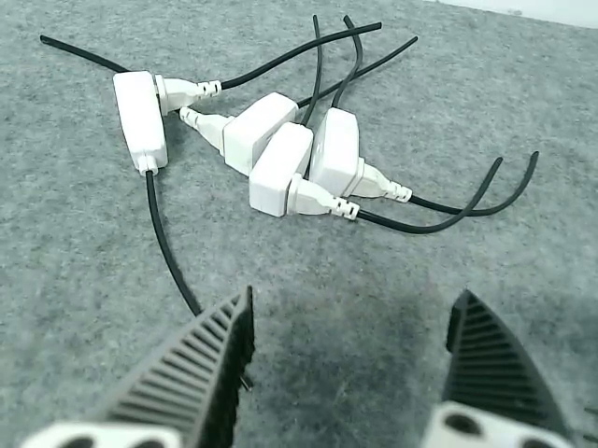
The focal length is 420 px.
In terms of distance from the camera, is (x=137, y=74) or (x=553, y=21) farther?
(x=553, y=21)

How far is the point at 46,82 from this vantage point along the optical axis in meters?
0.224

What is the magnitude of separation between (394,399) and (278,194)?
3.96 inches

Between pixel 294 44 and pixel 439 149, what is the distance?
110mm

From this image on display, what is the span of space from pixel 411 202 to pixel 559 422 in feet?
0.515

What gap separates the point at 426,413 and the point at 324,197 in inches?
4.02

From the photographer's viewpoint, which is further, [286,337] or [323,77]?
[323,77]

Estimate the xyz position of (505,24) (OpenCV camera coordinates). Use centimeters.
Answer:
(14.9, -13.8, 29.4)

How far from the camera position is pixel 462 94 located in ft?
0.865

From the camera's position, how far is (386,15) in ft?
0.938

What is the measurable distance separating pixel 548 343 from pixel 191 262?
17.1 cm

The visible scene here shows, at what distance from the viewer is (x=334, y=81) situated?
25.6 cm

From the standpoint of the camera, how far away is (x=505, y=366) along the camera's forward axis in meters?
0.087

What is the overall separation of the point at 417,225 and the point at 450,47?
0.464 ft

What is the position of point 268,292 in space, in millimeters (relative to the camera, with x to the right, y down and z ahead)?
(-9, 31, 189)

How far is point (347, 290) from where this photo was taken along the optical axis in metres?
0.195

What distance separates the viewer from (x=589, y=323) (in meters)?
0.208

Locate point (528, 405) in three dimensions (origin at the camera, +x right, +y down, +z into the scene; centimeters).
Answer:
(4.3, 3.2, 7.6)

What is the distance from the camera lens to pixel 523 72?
10.96 inches

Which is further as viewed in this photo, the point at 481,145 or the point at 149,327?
the point at 481,145

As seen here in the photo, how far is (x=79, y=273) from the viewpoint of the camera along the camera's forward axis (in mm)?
182
